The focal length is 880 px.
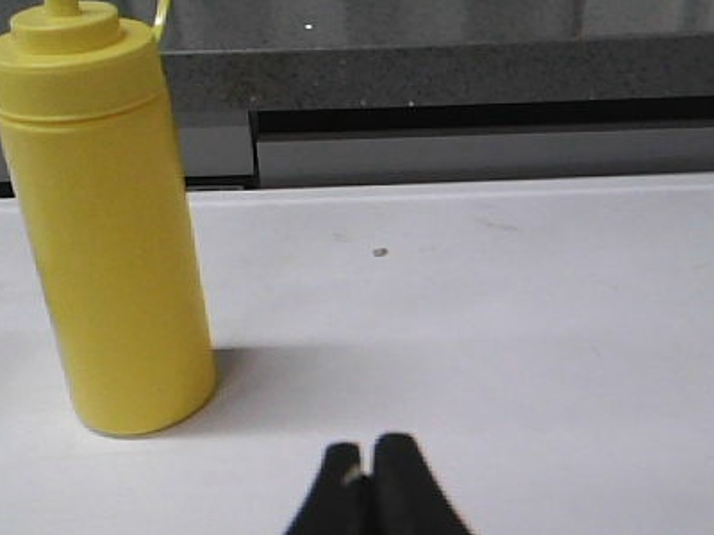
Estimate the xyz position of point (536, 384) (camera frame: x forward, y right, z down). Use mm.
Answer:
(398, 81, 53)

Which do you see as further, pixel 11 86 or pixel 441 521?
pixel 11 86

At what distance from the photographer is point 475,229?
0.528 meters

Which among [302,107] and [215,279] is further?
[302,107]

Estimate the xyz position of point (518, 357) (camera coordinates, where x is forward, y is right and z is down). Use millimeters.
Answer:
(416, 77, 43)

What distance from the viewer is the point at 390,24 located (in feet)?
1.909

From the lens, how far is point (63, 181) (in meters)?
0.314

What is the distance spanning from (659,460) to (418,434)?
0.097 meters

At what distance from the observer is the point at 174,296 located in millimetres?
357

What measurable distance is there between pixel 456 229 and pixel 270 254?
4.43 inches

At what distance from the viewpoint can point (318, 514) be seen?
9.1 centimetres

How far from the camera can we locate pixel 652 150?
0.584 metres

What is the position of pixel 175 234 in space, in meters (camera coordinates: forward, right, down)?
(0.348, -0.072, -0.013)

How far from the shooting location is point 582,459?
35.4 centimetres

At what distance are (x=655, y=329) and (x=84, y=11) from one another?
29.5cm

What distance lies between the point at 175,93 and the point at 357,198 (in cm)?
13.2

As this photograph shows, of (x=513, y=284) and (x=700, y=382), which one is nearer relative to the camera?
(x=700, y=382)

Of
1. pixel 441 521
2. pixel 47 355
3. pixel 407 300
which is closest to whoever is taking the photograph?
pixel 441 521

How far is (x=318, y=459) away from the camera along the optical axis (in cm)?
36.2

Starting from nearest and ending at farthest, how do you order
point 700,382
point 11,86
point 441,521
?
1. point 441,521
2. point 11,86
3. point 700,382

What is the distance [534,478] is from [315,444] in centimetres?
9.1

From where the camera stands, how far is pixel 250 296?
1.561ft

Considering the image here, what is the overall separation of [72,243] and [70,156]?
3.5cm
